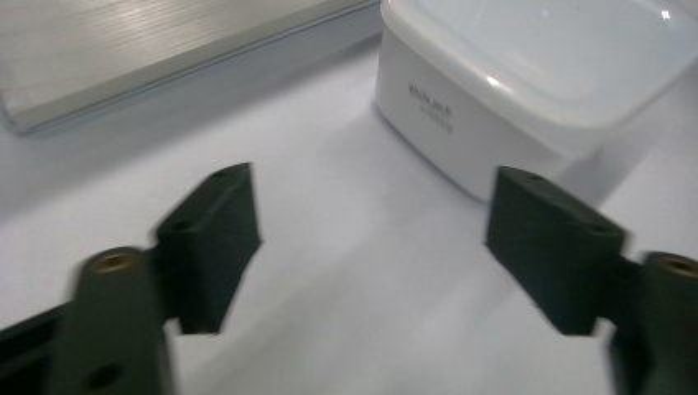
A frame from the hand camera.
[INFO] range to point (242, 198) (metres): 0.10
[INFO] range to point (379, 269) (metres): 0.15
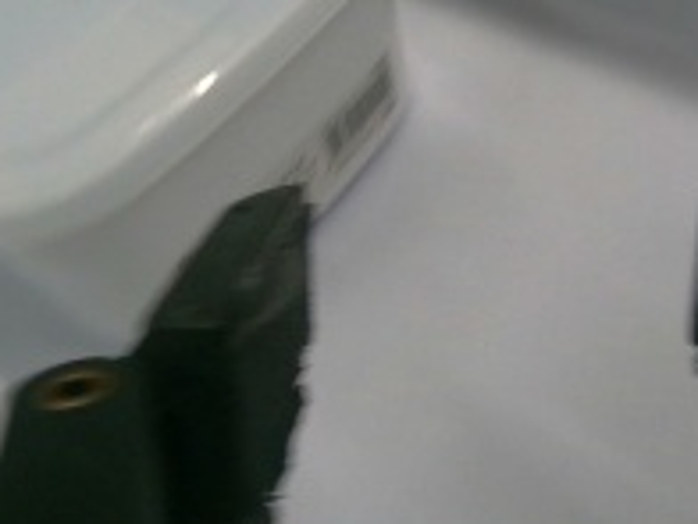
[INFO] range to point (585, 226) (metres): 0.18
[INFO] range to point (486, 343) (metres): 0.17
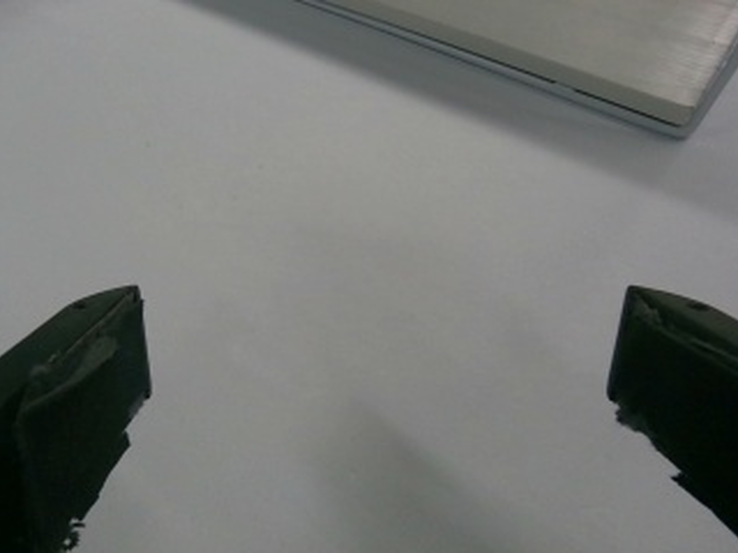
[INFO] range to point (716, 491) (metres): 0.07
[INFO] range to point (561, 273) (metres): 0.19
